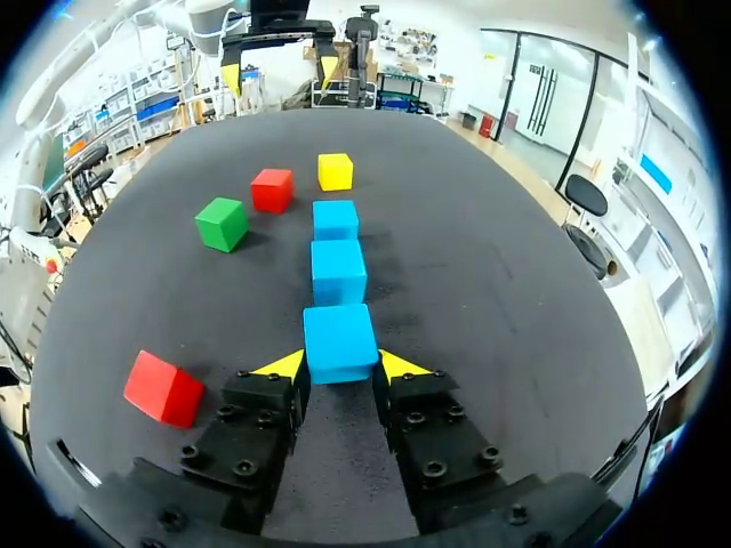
Q: depth of point (401, 106)
Report lengths in centimeters.
A: Around 323.2 cm
Q: Depth of point (174, 347) from the viewer (centimeters)?
A: Around 11.7 cm
Q: Distance of point (363, 196) from the lens (centimeters)?
A: Around 23.4 cm
